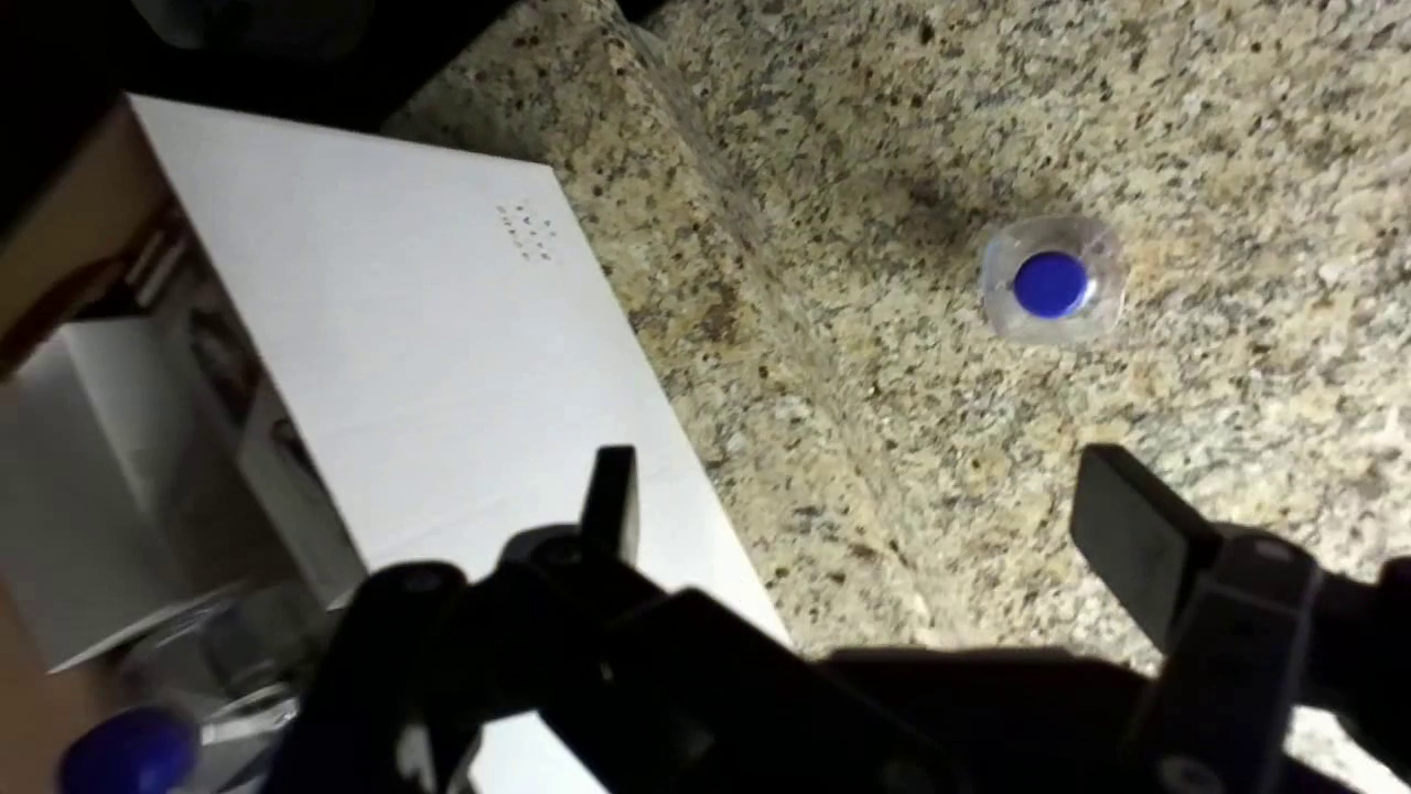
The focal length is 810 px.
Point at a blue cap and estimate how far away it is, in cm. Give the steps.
Location: (1051, 279)
Opposite edges: (1051, 251), (1051, 318)
Size in pixels = 318 - 251 = 67 px
Actual size ≈ 2.9 cm
Depth = focal length · actual size / size in pixels = 810 · 2.9 / 67 = 35.1 cm
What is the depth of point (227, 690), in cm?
29.6
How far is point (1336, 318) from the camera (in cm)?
45.7
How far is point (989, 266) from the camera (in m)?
0.414
